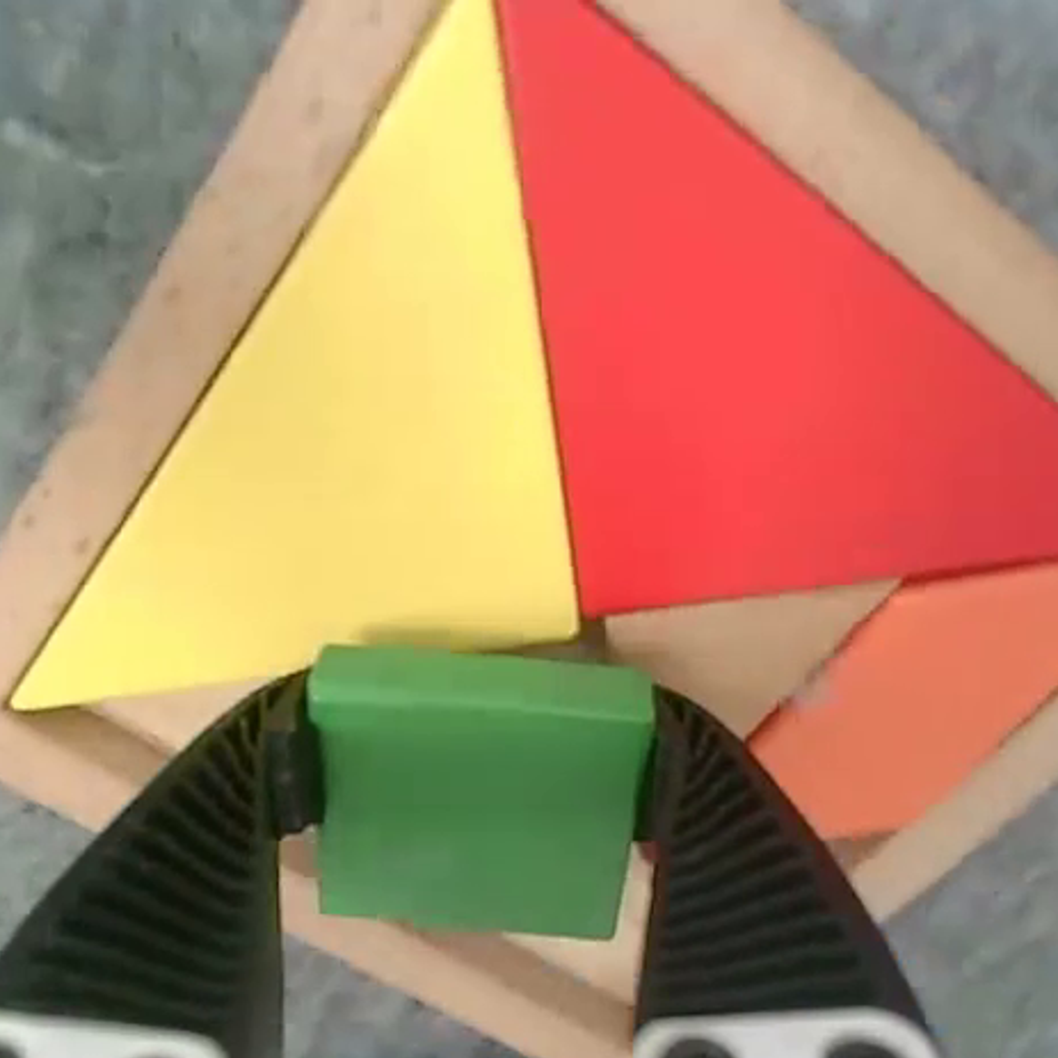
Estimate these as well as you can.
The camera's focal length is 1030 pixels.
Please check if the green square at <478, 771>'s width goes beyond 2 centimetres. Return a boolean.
True
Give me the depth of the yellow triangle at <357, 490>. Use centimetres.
Close to 12 centimetres.
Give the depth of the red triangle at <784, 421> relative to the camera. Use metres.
Roughly 0.11 metres.
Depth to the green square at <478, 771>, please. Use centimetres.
11 centimetres from the camera.
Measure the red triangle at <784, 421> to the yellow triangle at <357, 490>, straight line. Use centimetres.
I'd say 5 centimetres.
